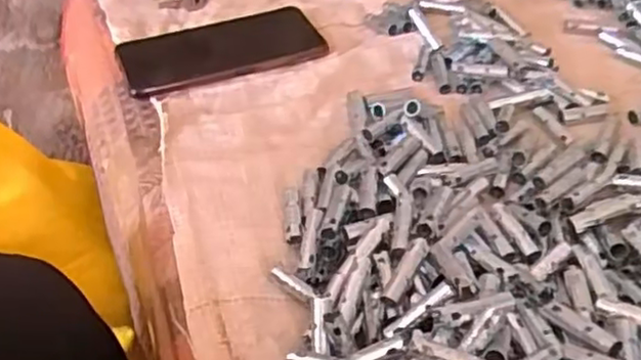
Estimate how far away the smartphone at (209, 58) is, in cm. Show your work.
Edge pixels: (123, 72), (317, 30)
Actual size parallel to the image plane: about 16.8 cm
Apparent size = sqrt((317 - 123)^2 + (72 - 30)^2) = 198 px
Focal length: about 690 px
Distance = focal length * actual size / apparent size = 690 * 16.8 / 198 = 58.5 cm
